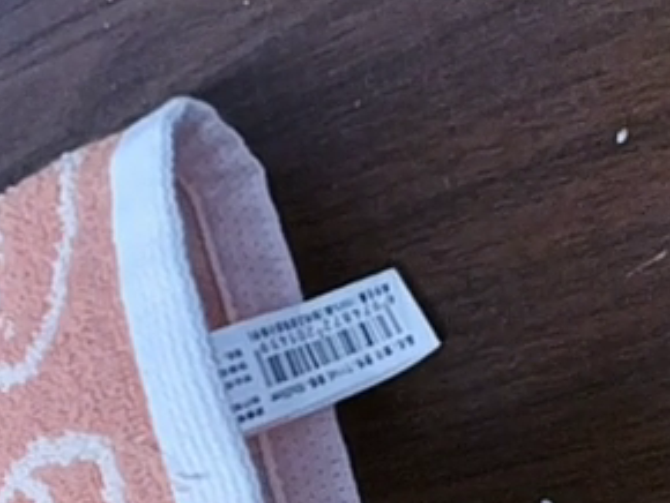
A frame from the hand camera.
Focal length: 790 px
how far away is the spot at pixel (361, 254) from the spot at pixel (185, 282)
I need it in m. 0.036
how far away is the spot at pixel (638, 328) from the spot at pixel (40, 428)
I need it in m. 0.100
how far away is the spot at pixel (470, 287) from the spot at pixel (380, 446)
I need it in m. 0.030
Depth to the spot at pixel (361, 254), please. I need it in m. 0.135
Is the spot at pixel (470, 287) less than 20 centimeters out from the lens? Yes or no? yes
